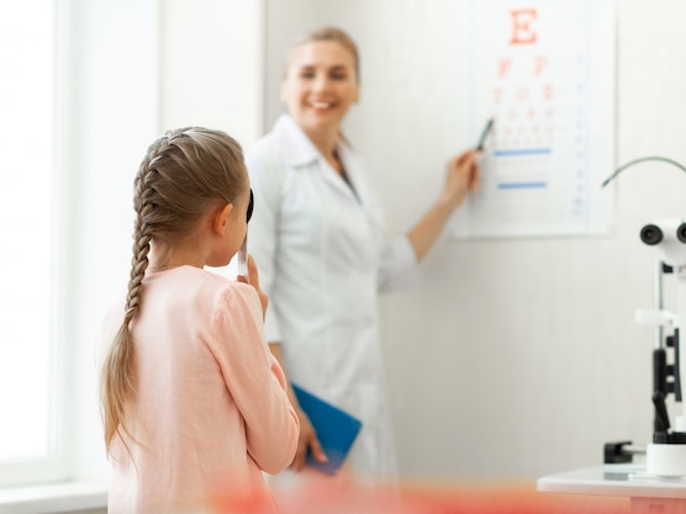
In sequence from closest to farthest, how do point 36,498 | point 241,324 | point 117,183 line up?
1. point 241,324
2. point 36,498
3. point 117,183

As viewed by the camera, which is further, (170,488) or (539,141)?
(539,141)

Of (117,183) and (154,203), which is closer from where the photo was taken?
(154,203)

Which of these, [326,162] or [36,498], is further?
[326,162]

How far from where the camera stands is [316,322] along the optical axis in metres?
2.83

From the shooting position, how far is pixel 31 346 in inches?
111

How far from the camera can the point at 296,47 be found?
2.90 metres

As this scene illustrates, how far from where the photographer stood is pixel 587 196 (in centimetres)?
298

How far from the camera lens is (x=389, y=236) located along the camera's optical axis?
128 inches

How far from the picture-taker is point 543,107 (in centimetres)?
305

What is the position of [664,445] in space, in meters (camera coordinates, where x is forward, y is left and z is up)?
(1.95, -0.55, -0.32)

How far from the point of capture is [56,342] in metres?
2.87

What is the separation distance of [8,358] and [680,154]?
1734 mm

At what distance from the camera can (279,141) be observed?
9.30 feet

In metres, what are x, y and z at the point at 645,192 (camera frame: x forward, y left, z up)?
(2.90, -0.77, 0.16)

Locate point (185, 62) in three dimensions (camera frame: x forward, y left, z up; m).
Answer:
(2.92, 0.40, 0.50)

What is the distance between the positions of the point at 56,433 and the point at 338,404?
28.1 inches

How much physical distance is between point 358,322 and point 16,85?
1.03 metres

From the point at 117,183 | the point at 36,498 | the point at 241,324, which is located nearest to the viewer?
the point at 241,324

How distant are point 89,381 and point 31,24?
2.97 feet

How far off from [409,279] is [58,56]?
109cm

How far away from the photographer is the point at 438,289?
3190 mm

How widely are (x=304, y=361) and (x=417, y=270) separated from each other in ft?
1.70
